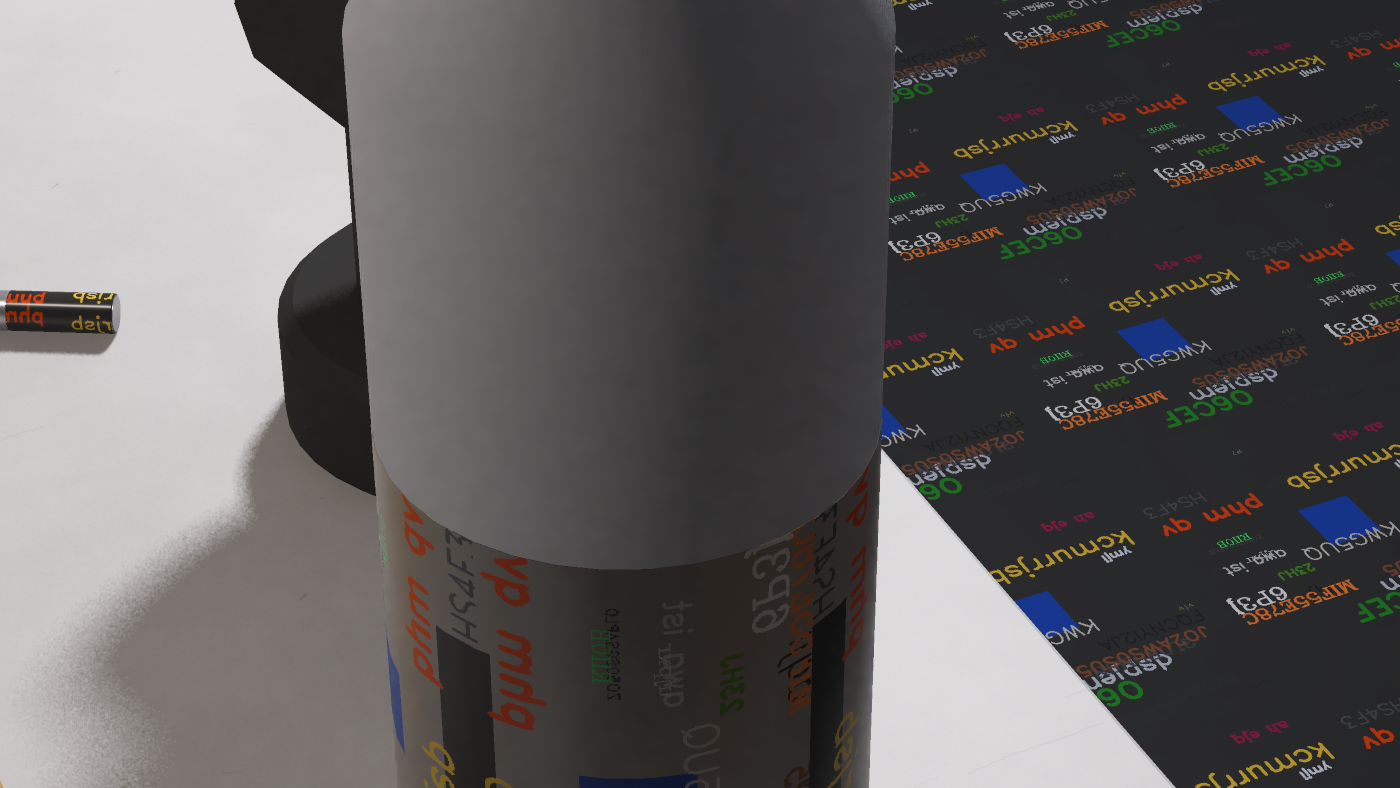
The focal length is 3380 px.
camera-nearest of the surface at (353,313) and the surface at (1315,31): The surface at (353,313)
the surface at (531,666) camera distance: 22.2 in
Euclidean distance the surface at (613,145) to the surface at (353,313): 12.8 in
Euclidean the surface at (1239,568)–the surface at (531,666): 66.2 in
